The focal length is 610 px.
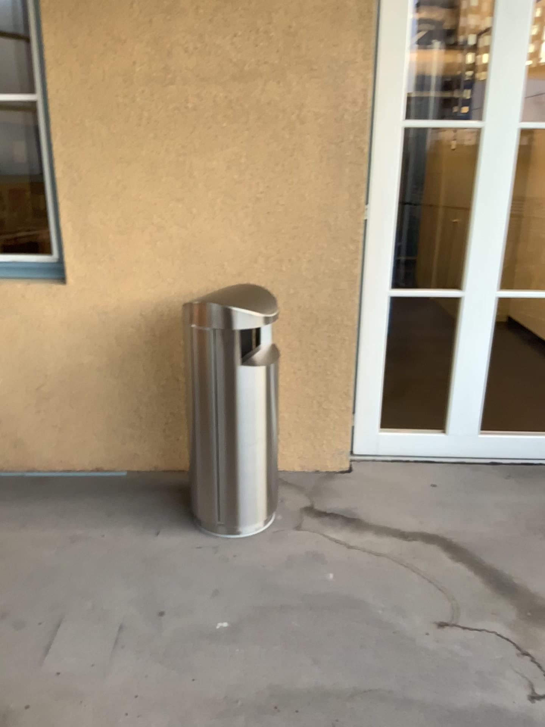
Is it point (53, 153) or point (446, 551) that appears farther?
point (53, 153)

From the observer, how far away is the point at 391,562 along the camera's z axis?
2473 millimetres

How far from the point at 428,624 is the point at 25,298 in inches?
89.7

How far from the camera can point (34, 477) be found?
125 inches

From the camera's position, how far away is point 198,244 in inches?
111

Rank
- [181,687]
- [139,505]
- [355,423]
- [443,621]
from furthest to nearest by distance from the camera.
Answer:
[355,423] → [139,505] → [443,621] → [181,687]

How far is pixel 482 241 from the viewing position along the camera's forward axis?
2.93m

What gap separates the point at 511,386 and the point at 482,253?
171 cm

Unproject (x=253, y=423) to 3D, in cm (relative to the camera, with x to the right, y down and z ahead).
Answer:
(-8, 28, 253)

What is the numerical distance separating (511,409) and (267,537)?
2.09 metres

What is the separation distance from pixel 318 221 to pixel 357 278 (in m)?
0.37

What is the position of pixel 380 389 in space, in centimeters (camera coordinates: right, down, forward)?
(72, 22, 401)

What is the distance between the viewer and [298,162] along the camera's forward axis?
2719 millimetres

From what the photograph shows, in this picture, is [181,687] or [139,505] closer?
[181,687]

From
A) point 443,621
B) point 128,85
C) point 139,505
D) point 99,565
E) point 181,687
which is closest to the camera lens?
point 181,687

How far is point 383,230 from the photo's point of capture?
2973mm

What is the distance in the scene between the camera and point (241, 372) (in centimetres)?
241

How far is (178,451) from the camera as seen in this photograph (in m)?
3.17

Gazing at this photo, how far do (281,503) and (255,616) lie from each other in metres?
0.78

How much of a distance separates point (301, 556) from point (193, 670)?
69 centimetres

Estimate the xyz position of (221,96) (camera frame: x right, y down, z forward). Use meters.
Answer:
(-0.22, -1.12, 2.63)

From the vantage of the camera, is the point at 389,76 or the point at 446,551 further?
the point at 389,76

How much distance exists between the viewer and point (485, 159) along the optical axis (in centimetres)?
287
